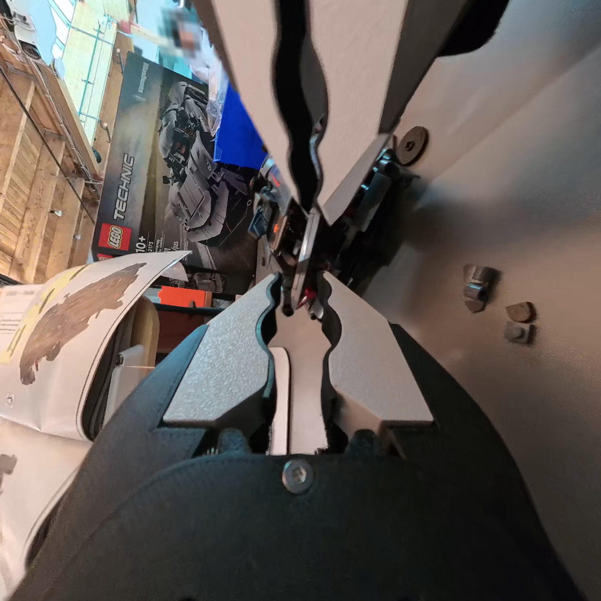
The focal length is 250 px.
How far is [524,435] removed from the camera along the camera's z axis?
4.02 inches

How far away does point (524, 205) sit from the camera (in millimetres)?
111

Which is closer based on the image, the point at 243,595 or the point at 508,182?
the point at 243,595

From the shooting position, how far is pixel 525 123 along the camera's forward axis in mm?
114

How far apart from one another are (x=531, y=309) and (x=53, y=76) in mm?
5800

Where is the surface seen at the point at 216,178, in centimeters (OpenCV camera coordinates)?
(-16.5, -23.8, 49.3)

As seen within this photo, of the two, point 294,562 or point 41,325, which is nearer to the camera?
point 294,562

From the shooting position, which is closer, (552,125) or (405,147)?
(552,125)

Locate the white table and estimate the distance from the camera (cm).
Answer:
[520,227], 11.1 cm

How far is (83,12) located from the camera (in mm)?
4522

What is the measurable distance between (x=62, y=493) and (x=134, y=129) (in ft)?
1.707

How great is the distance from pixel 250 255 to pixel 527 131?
0.440 m

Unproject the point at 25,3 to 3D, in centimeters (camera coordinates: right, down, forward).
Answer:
(-293.1, -316.4, 268.4)

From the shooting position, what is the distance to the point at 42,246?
15.385ft

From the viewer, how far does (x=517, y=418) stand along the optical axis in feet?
0.343

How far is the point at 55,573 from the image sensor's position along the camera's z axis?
0.041m

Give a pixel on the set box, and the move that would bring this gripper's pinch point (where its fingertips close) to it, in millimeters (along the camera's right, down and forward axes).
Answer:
(156,182), offset (-253, -192, 292)

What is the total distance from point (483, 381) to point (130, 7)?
8.306 m

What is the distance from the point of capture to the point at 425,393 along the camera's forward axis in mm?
69
